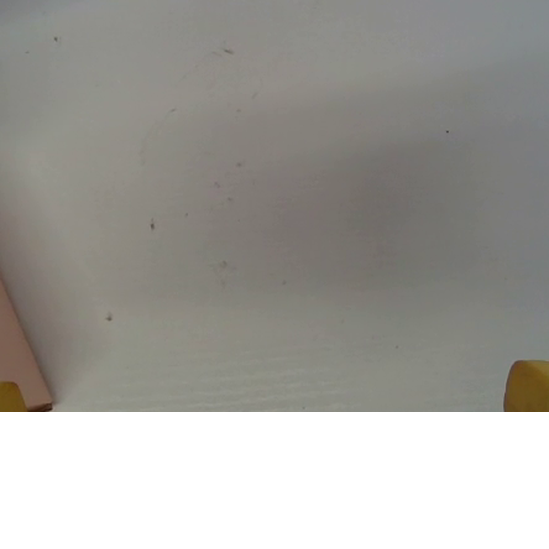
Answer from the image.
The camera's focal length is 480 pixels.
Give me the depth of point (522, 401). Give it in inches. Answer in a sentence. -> I'd estimate 3.5 inches.
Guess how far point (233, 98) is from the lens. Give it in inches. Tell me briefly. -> Approximately 9.4 inches.
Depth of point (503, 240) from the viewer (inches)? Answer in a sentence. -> I'd estimate 8.0 inches.
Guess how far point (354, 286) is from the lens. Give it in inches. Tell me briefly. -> Approximately 8.2 inches.
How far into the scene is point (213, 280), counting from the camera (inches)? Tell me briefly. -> 8.6 inches, roughly.
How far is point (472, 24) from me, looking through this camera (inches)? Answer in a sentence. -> The camera is 9.0 inches from point (472, 24).
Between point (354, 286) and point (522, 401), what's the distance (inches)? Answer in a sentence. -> That's roughly 4.7 inches.
